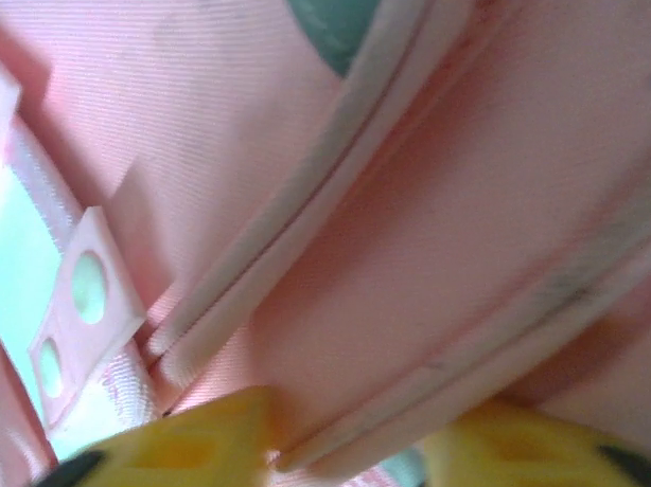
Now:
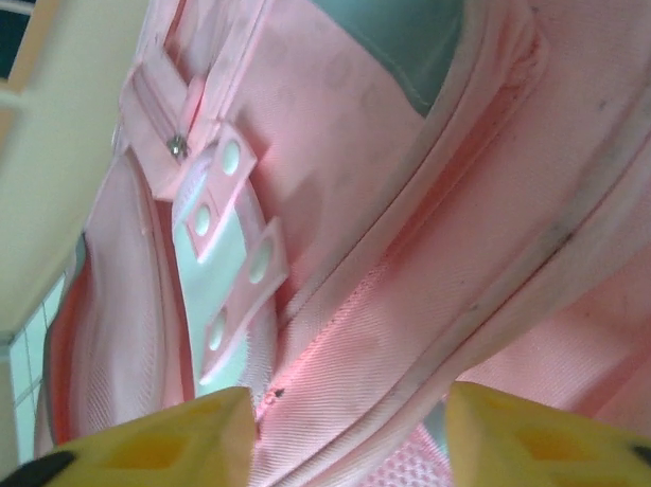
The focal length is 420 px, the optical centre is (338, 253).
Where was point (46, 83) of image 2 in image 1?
out of view
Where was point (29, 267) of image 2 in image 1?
out of view
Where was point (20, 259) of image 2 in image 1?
out of view
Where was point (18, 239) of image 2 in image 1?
out of view
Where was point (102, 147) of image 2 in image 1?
out of view
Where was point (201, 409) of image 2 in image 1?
on the gripper
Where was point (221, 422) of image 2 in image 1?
on the gripper
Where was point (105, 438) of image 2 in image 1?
on the gripper
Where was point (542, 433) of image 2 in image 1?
on the gripper
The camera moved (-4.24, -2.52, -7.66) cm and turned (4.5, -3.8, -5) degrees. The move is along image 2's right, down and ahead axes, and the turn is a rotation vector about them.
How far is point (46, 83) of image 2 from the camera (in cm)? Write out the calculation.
Same point in image 1: out of view, so can't triangulate
Estimated depth ≈ 34.1 cm
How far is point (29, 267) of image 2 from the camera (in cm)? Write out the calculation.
Same point in image 1: out of view, so can't triangulate
Estimated depth ≈ 57.4 cm
